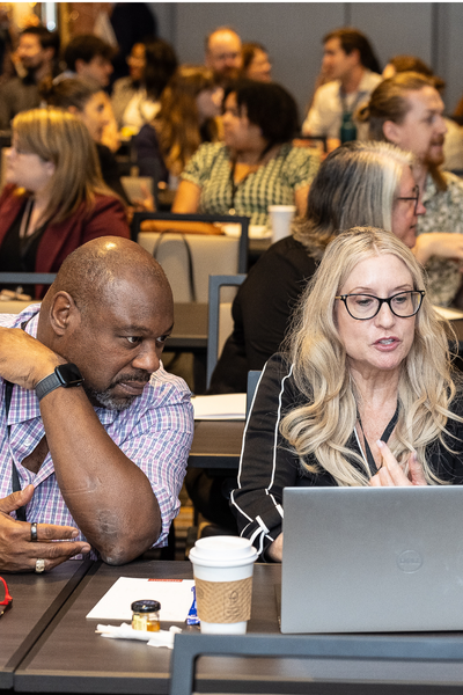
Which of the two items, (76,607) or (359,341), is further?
(359,341)

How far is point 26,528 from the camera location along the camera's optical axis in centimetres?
290

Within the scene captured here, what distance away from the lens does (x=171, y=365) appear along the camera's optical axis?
21.2 ft

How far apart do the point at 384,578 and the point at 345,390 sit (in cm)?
135

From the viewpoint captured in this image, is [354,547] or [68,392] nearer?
[354,547]

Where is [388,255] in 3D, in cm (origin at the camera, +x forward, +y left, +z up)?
(353, -31, 18)

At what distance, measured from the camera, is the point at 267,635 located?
2029 mm

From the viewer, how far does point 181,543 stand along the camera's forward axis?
595 centimetres

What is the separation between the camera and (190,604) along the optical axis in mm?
2586

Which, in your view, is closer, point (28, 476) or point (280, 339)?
point (28, 476)

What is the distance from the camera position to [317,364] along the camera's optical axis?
3.54 meters

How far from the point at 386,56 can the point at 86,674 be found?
15.6m

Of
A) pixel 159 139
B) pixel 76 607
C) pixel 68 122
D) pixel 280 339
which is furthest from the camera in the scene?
pixel 159 139

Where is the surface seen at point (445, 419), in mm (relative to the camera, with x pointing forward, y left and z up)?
(3510, -422, -143)

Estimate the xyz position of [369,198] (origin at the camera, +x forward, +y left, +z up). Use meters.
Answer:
(4.93, -0.38, 0.41)

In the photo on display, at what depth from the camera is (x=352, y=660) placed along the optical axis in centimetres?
220

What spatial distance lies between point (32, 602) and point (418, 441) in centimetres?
110

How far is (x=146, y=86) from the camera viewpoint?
43.5 feet

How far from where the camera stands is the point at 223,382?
5.02 metres

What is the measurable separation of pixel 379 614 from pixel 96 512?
921 mm

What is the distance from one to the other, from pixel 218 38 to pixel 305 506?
11.5 metres

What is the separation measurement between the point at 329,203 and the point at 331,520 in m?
2.91

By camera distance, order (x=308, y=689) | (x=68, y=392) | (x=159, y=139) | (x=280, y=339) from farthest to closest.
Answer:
1. (x=159, y=139)
2. (x=280, y=339)
3. (x=68, y=392)
4. (x=308, y=689)
